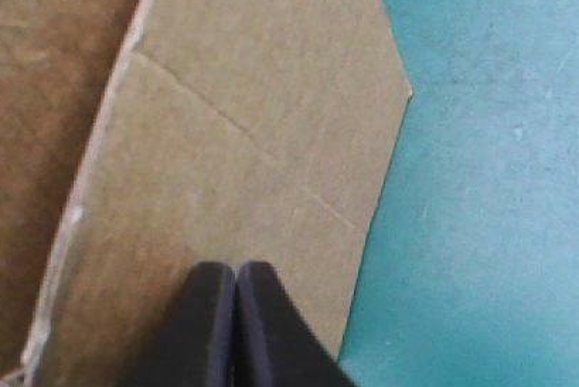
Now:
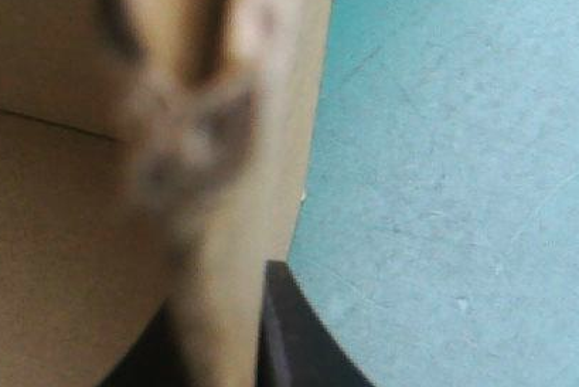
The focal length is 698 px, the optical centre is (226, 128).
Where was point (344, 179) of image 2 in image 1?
[403, 47]
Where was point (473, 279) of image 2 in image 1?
[526, 109]
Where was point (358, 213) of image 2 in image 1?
[419, 73]
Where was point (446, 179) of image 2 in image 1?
[494, 27]
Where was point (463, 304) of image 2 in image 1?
[519, 131]
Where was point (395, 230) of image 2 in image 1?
[453, 81]
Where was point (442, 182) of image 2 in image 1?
[490, 30]
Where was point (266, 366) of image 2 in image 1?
on the gripper
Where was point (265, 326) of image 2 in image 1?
on the gripper
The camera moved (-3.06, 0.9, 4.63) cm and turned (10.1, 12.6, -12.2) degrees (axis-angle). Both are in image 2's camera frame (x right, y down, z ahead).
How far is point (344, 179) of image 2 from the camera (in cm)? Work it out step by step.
In image 1: (403, 47)
Lens distortion: small
With the camera's turn undone = (403, 47) rotated by (-10.1, -12.6, 12.2) degrees = (246, 193)
Parallax in x = 246 - 344 = -98 px
Pixels from centre = 246 - 226 = 20 px
Depth = (focal length * move right - pixels from centre * move ahead) / parallax = (698 * (-3.06) - 20 * 4.63) / (-98) = (-2135.88 - 92.6) / (-98) = -2228.48 / (-98) = 22.7 cm
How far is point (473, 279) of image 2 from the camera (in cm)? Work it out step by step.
In image 1: (526, 109)
Lens distortion: small
With the camera's turn undone = (526, 109) rotated by (-10.1, -12.6, 12.2) degrees = (346, 275)
Parallax in x = 346 - 473 = -127 px
Pixels from centre = 346 - 226 = 120 px
Depth = (focal length * move right - pixels from centre * move ahead) / parallax = (698 * (-3.06) - 120 * 4.63) / (-127) = (-2135.88 - 555.6) / (-127) = -2691.48 / (-127) = 21.2 cm
